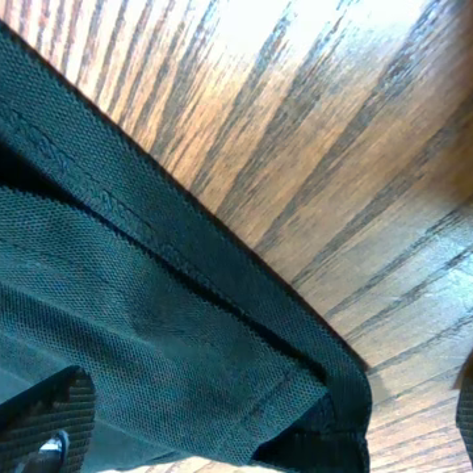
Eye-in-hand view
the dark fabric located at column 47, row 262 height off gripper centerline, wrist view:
up: 0.022 metres
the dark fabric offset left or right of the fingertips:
left: 0.056 metres
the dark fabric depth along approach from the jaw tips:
0.019 metres
